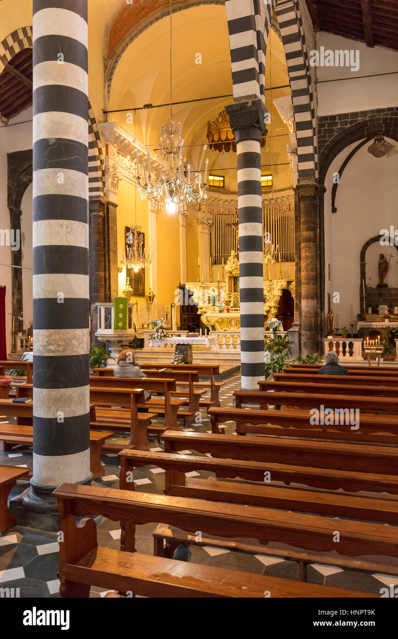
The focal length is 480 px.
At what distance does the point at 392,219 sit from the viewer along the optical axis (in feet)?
54.3

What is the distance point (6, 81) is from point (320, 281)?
10.3 metres

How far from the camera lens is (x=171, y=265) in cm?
1959

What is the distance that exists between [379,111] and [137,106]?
24.8ft

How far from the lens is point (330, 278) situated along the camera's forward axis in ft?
50.0

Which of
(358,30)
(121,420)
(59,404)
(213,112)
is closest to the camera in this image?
(59,404)

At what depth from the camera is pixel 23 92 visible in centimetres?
1381

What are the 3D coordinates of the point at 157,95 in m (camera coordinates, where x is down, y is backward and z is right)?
(-7.75, -16.45, -1.42)

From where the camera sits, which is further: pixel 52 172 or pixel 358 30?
pixel 358 30

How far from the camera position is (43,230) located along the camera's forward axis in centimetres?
338

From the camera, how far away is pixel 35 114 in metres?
3.53

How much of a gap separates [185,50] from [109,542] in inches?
640

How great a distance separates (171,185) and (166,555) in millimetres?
8632

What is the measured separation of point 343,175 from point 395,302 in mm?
4797

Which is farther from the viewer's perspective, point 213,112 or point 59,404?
point 213,112

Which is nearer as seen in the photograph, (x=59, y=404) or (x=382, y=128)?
(x=59, y=404)

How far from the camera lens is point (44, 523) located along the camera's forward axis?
3.29 m

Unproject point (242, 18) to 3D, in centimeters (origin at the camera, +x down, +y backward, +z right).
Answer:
(-451, -713, 65)

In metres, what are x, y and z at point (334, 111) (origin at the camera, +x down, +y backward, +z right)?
(-5.60, -12.78, 3.65)

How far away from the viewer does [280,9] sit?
33.4 ft

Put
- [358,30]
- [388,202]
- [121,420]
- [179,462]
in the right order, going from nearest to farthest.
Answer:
[179,462] → [121,420] → [358,30] → [388,202]

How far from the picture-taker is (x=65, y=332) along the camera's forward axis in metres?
3.38

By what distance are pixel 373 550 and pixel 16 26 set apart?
40.8 ft
